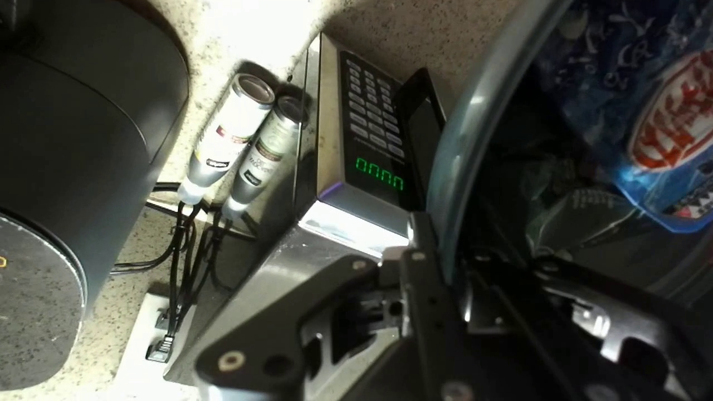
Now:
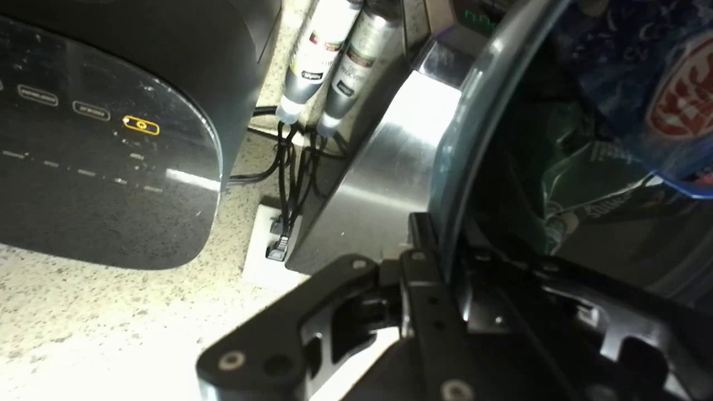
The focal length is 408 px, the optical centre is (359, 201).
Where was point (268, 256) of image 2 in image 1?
[149, 357]
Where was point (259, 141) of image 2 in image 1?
[157, 217]
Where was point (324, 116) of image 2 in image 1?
[230, 199]
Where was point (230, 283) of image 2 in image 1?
[97, 393]
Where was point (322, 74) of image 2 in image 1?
[228, 163]
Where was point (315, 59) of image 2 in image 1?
[220, 150]
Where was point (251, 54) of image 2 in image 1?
[141, 158]
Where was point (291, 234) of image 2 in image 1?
[179, 331]
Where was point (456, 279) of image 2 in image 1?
on the gripper
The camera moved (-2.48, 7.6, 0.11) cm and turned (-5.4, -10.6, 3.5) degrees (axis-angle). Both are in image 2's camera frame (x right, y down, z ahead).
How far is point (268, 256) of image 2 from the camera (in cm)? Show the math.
Match in image 1: (149, 357)
Lens distortion: small
With the camera's turn undone = (149, 357) rotated by (5.4, 10.6, -3.5) degrees = (249, 314)
Disparity in y = 314 - 256 = 58 px
Pixels from centre = 314 - 201 = 113 px
Depth = (focal length * move down - pixels from centre * move ahead) / disparity = (408 * 7.6 - 113 * 0.11) / 58 = (3100.8 - 12.43) / 58 = 3088.37 / 58 = 53.2 cm
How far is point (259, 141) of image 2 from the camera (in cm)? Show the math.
Match in image 1: (157, 217)
Lens distortion: small
With the camera's turn undone = (157, 217) rotated by (5.4, 10.6, -3.5) degrees = (244, 188)
Disparity in y = 188 - 141 = 47 px
Pixels from centre = 188 - 201 = -13 px
Depth = (focal length * move down - pixels from centre * move ahead) / disparity = (408 * 7.6 - (-13) * 0.11) / 47 = (3100.8 - (-1.43)) / 47 = 3102.23 / 47 = 66.0 cm
